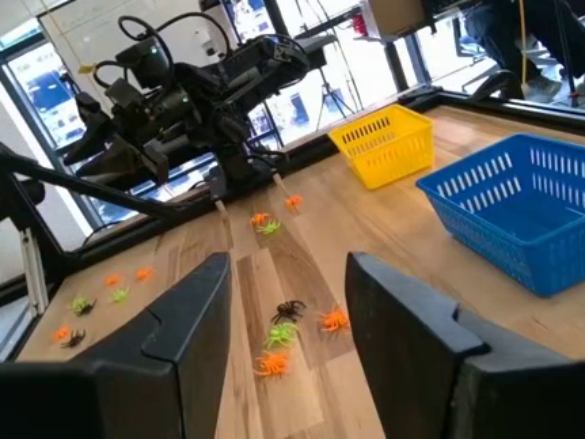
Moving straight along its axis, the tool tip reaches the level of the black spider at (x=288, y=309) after 26.1 centimetres.
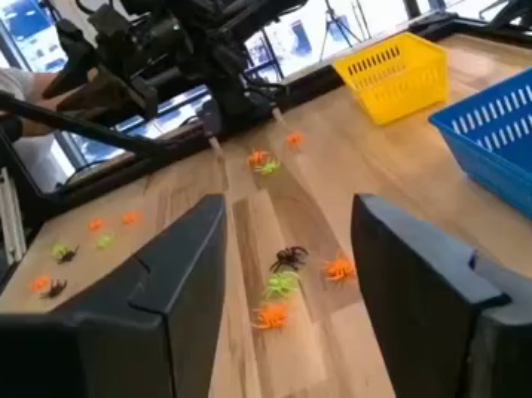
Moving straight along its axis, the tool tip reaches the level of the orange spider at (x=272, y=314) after 19.8 centimetres.
